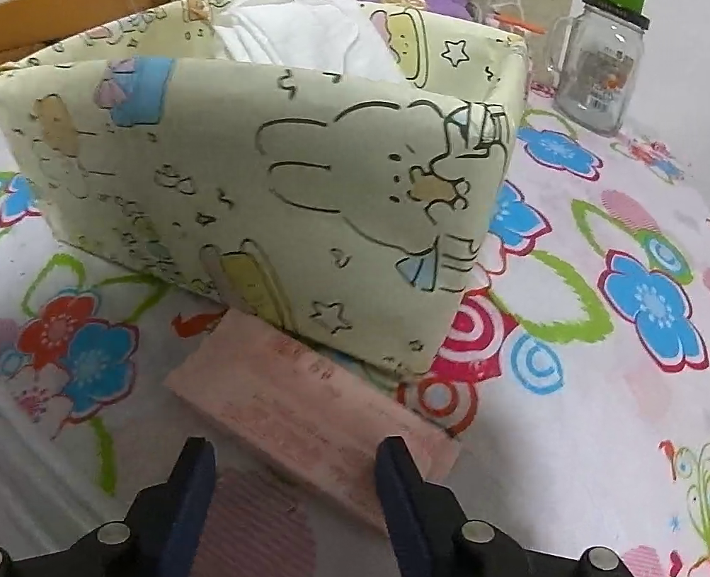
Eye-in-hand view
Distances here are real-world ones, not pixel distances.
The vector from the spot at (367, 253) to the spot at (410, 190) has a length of 24 millimeters.
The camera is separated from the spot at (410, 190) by 95 millimeters.
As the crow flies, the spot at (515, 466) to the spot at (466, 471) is 19 millimeters.
